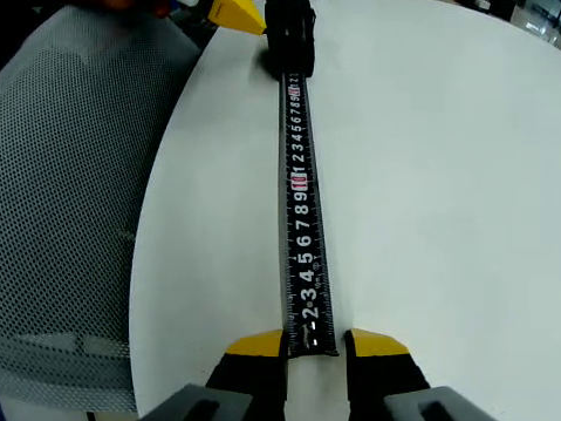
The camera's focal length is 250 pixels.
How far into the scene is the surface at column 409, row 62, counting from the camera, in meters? Depth: 0.221 meters.
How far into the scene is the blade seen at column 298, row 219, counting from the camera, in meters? Depth: 0.144 meters.
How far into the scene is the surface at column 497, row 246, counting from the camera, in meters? Depth: 0.121 meters.
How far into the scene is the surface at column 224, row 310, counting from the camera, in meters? Depth: 0.141 meters.
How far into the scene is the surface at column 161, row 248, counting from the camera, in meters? Depth: 0.168 meters.
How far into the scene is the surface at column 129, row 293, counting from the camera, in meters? Depth: 0.172 meters.
